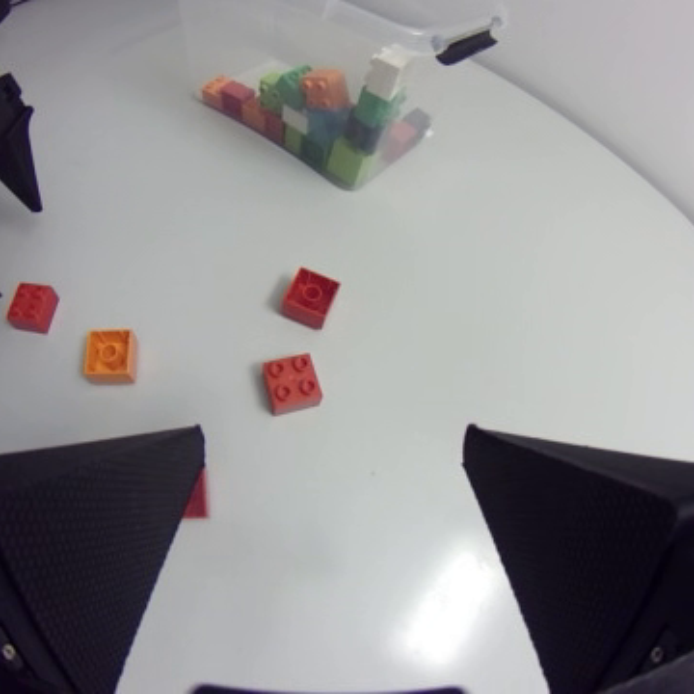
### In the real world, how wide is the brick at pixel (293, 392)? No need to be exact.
3 centimetres.

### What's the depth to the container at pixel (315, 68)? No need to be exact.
30 centimetres.

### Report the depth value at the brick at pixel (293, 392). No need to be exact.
27 centimetres.

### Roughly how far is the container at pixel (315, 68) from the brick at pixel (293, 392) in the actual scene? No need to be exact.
25 centimetres.

